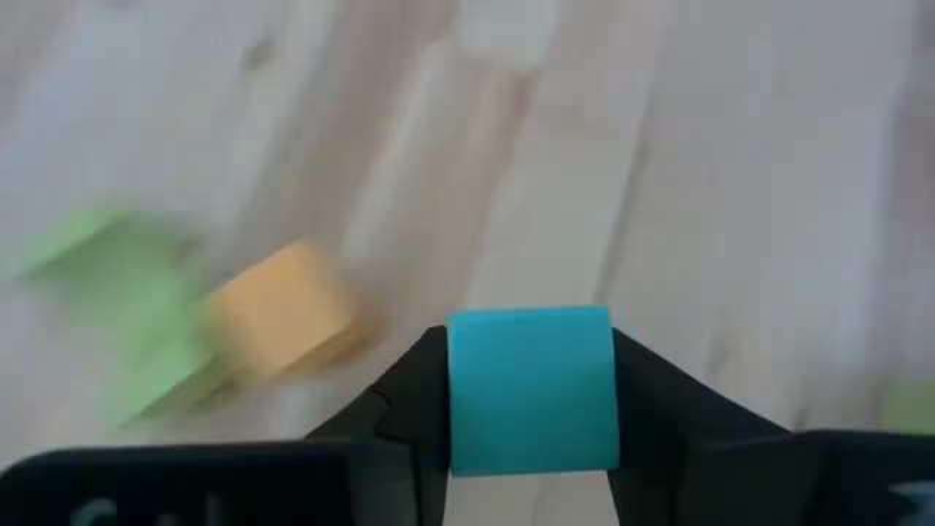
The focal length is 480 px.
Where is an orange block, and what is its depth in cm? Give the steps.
Position in the image: (281, 310)
Edges: (227, 344), (345, 285)
Apparent span = sqrt((345 - 227)^2 + (344 - 285)^2) = 132 px
True span: about 3.7 cm
Depth = focal length * true span / apparent span = 480 * 3.7 / 132 = 13.5 cm
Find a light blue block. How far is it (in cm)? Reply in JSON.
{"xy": [529, 387], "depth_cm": 8.1}
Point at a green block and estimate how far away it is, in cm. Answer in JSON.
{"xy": [126, 285], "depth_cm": 14.6}
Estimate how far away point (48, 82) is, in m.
0.173
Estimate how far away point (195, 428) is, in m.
0.152
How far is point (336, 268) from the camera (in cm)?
16.2
